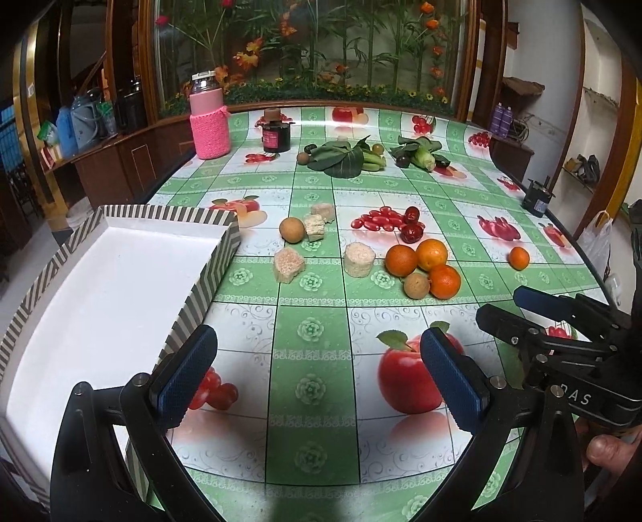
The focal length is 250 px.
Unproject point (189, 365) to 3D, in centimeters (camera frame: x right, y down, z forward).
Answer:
(-4.9, 3.9, 8.0)

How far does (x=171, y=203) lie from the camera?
326 mm

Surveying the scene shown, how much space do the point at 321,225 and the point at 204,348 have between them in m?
0.182

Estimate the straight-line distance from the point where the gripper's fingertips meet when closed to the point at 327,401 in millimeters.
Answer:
62

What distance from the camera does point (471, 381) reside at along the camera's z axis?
6.5 centimetres

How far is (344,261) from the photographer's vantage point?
0.237m

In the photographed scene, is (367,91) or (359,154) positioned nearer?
(359,154)

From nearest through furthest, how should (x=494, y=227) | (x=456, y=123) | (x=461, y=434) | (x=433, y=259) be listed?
1. (x=461, y=434)
2. (x=433, y=259)
3. (x=494, y=227)
4. (x=456, y=123)

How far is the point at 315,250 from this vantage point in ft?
0.846

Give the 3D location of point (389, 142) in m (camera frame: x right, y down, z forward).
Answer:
(0.174, -0.294, 0.540)

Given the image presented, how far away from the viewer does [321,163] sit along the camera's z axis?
39.5 cm

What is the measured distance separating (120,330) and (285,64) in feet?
4.458

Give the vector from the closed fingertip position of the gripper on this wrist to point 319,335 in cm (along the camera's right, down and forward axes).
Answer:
(0.1, 2.1, 5.5)

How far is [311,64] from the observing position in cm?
99.8

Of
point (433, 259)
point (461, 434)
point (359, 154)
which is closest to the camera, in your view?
point (461, 434)

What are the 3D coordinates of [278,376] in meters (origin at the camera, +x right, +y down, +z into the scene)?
(-0.028, 0.080, 0.160)

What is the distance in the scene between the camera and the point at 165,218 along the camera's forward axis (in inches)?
9.73

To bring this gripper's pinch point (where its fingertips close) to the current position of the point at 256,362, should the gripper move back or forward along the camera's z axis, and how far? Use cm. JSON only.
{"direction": "forward", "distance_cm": 3.5}

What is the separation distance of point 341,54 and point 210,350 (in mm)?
1443

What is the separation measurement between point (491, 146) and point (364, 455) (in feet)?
5.430

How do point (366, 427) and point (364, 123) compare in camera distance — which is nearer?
point (366, 427)

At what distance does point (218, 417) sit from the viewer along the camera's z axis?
0.135 metres

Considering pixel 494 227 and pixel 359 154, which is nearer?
pixel 494 227

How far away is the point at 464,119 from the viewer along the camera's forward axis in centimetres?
114.2

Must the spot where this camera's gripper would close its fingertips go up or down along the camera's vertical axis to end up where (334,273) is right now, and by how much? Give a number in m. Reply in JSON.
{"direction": "up", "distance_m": 0.024}

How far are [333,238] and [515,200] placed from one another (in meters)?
0.444

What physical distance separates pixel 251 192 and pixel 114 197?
55.24 inches
